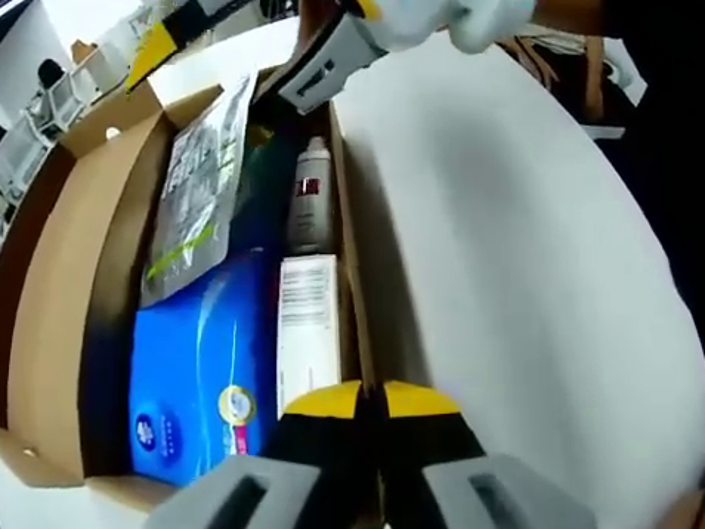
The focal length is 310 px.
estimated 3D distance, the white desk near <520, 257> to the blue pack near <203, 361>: 214 mm
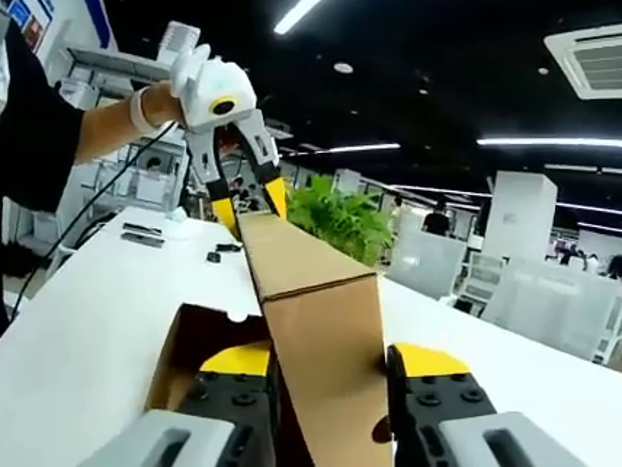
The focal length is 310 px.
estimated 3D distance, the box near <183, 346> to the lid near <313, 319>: 361 mm
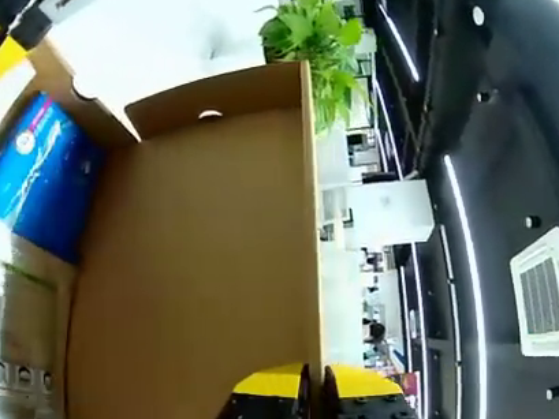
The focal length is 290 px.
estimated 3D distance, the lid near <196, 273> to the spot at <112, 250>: 79 mm
